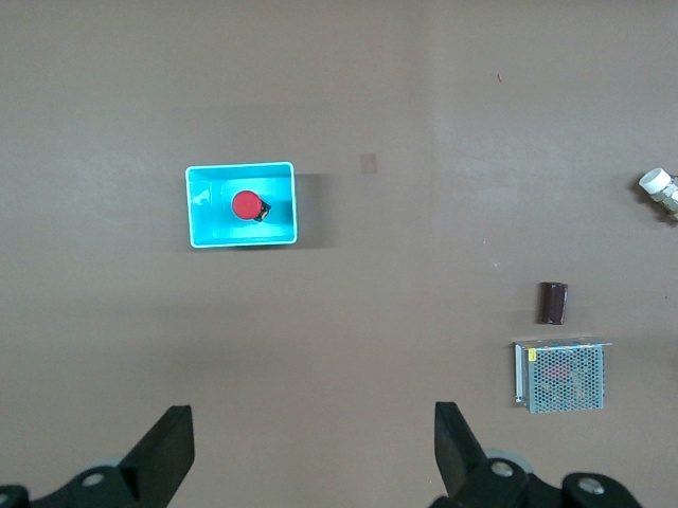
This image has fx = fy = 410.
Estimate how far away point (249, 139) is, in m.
0.609
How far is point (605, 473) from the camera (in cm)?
65.7
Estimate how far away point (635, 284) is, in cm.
62.6
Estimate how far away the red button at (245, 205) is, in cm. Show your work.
Actual size ≈ 4.0 cm
Edge pixels: (232, 205), (262, 205)
Size in the image = 262 − 232 = 30 px
Depth = focal length × actual size ÷ size in the image = 410 × 4.0 ÷ 30 = 54.7 cm
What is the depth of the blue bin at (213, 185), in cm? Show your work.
Actual size ≈ 15.5 cm
Edge pixels: (187, 208), (295, 202)
Size in the image = √((295 − 187)² + (208 − 202)²) = 108 px
Depth = focal length × actual size ÷ size in the image = 410 × 15.5 ÷ 108 = 58.8 cm
